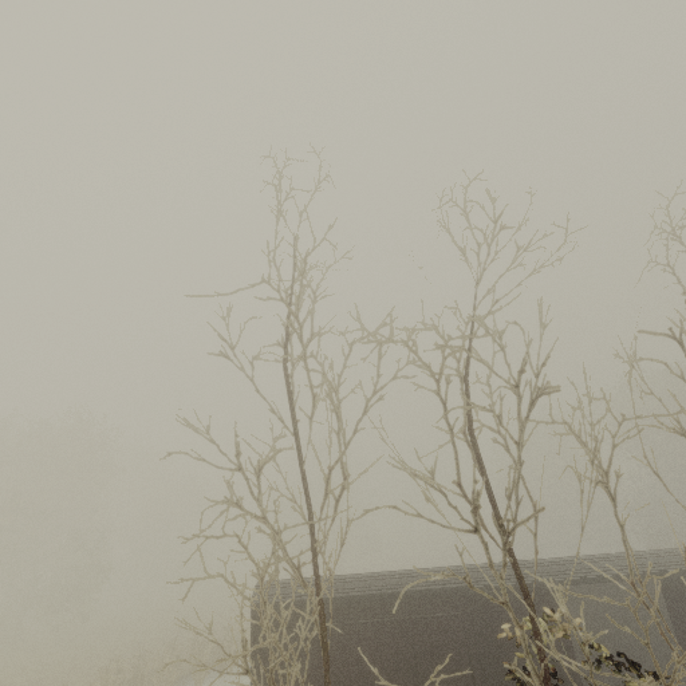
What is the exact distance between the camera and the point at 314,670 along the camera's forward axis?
33.4ft

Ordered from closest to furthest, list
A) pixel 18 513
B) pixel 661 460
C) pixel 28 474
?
pixel 18 513, pixel 28 474, pixel 661 460

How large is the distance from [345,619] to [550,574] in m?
5.69

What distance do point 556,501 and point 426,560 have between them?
2451 centimetres

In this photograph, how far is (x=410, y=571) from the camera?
12779 mm

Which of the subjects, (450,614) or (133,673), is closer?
(450,614)

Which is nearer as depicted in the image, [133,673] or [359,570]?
[133,673]

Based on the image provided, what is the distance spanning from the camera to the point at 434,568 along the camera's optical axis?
516 inches

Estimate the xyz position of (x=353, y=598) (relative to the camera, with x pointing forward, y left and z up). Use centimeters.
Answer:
(1084, -19, -648)

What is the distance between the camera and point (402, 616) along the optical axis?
428 inches

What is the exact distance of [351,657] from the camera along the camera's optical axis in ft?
34.1

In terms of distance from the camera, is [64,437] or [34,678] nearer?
[34,678]

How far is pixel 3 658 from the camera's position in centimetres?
2655

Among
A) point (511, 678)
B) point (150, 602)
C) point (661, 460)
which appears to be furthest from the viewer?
point (150, 602)

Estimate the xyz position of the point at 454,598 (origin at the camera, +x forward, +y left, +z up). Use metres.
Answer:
(11.18, -2.79, -6.56)

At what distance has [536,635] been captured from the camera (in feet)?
15.1
